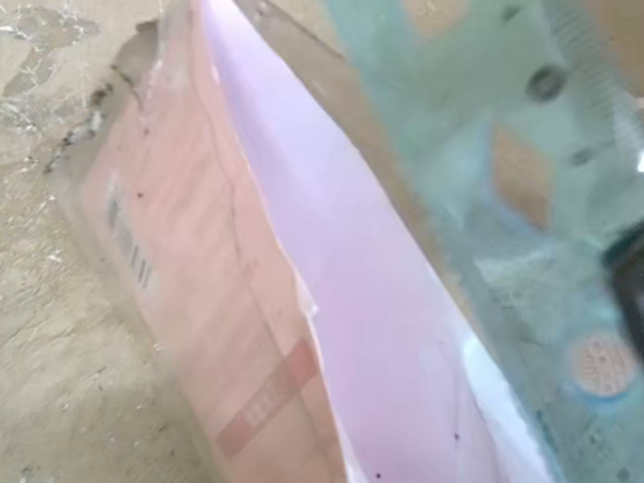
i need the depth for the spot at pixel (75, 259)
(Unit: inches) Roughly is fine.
8 inches.
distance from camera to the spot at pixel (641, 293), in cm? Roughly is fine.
7 centimeters from the camera.
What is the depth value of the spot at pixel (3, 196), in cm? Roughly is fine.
It's roughly 20 centimeters from the lens.
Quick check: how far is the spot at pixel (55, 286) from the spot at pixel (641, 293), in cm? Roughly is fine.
approx 17 centimeters
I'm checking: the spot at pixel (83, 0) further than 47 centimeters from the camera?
No.
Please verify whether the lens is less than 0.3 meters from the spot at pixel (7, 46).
Yes.
